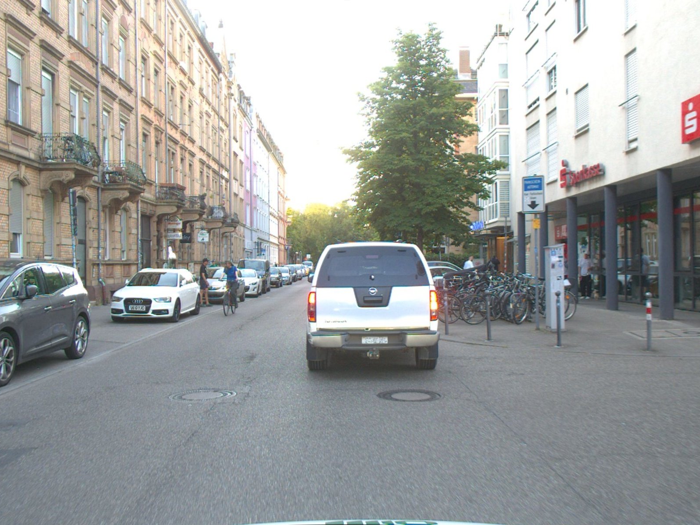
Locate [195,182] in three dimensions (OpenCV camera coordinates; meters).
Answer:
(-9.80, -4.83, 44.71)

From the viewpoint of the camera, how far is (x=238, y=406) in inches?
303

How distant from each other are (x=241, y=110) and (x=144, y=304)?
48.1 metres

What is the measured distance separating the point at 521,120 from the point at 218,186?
3087cm

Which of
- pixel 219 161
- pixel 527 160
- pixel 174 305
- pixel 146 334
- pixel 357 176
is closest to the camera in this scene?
pixel 146 334

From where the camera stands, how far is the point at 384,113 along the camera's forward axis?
36.7m

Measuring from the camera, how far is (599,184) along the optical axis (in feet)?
64.6

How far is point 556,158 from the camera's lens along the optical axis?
2341 cm

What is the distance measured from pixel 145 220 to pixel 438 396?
92.6 feet

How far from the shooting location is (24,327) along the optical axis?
32.4 feet

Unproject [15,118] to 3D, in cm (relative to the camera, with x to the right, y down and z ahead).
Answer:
(-992, -406, 2085)

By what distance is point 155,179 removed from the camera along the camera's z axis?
35.2 metres

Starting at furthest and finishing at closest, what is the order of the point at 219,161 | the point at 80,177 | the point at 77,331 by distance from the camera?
the point at 219,161 > the point at 80,177 > the point at 77,331

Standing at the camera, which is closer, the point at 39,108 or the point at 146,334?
the point at 146,334

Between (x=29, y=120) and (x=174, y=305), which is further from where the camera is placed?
(x=29, y=120)

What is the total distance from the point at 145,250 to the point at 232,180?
2634cm

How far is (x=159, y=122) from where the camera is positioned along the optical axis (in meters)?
36.2

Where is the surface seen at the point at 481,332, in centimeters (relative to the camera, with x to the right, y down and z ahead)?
(288, 146, 1546)

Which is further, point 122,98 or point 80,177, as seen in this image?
point 122,98

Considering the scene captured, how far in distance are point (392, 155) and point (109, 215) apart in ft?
52.0

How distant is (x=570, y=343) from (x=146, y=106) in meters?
26.1

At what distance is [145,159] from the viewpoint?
3411 centimetres

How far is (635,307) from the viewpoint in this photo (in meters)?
19.8
